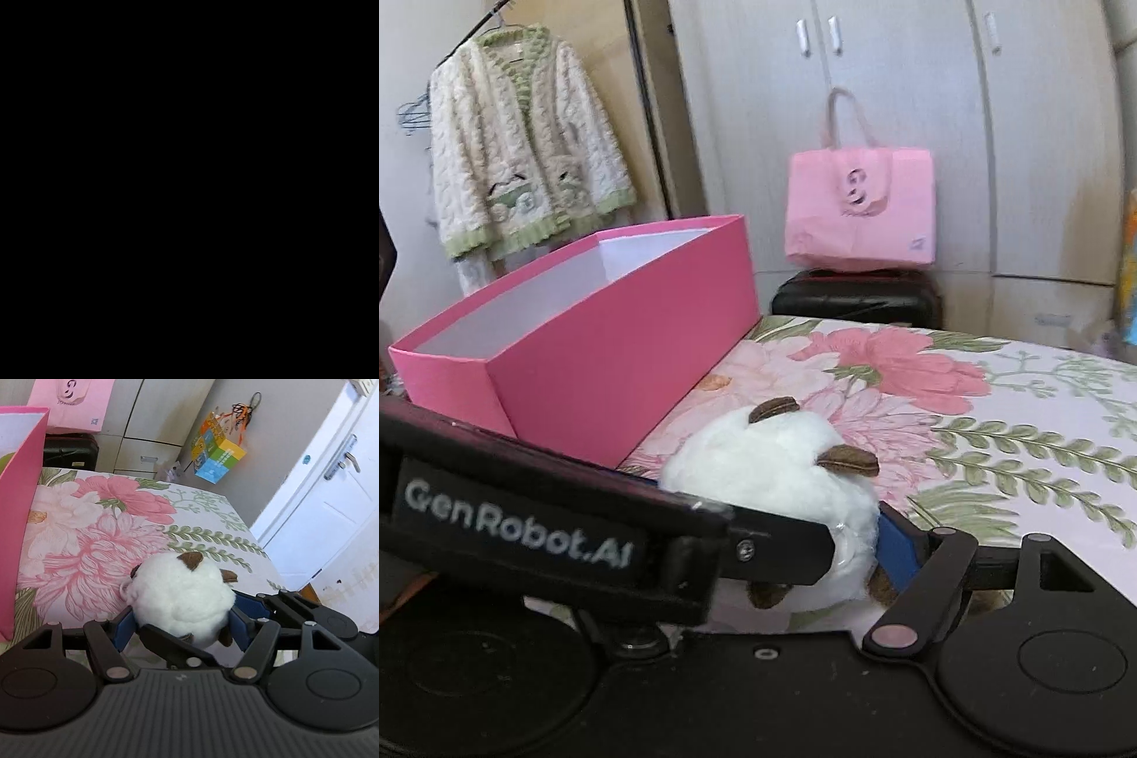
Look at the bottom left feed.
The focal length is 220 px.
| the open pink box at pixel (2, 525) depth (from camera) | 0.107 meters |
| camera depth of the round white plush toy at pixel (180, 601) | 0.129 meters |
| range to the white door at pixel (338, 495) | 0.745 meters |
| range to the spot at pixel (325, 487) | 0.679 meters |
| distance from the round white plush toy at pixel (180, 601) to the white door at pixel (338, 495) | 0.957 meters |
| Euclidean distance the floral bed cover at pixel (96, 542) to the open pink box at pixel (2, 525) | 0.128 meters |
